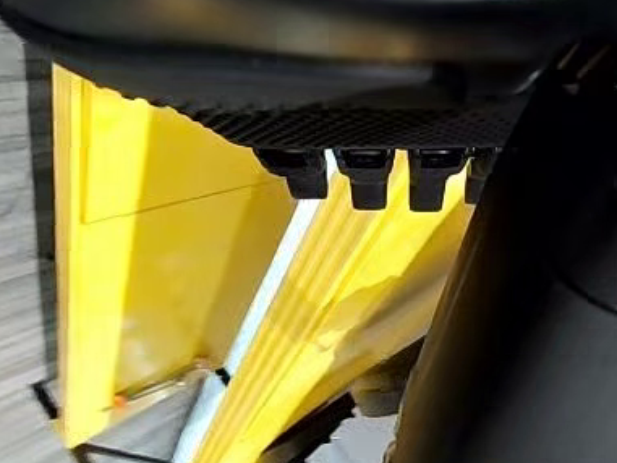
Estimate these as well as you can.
Is pixel (355, 301) out past 50 centimeters from the camera? (yes/no)
=> no
Of pixel (146, 335) and pixel (93, 298), which one is farther from the camera?
=> pixel (146, 335)
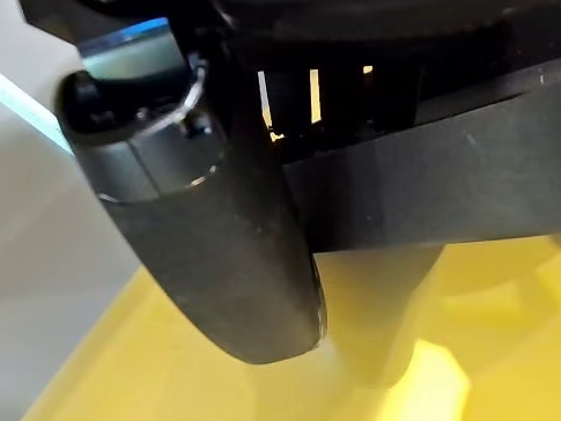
Is pixel (123, 182) out past 10 centimeters from the camera? (yes/no)
=> no
Of pixel (161, 168) and pixel (521, 407), which one is farther from the camera?
=> pixel (521, 407)
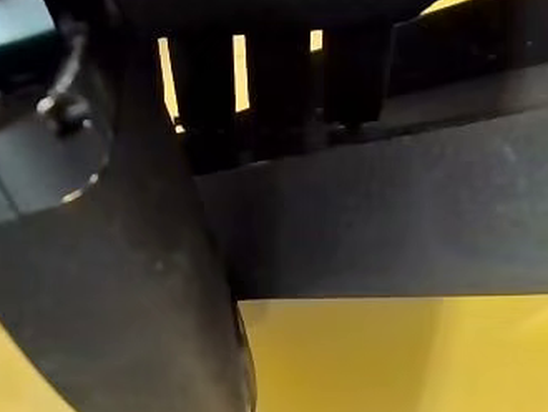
Is pixel (35, 2) out past 2 centimeters from the camera? (yes/no)
=> yes
Of pixel (35, 35) and pixel (472, 193), which one is farther from the camera?
=> pixel (472, 193)
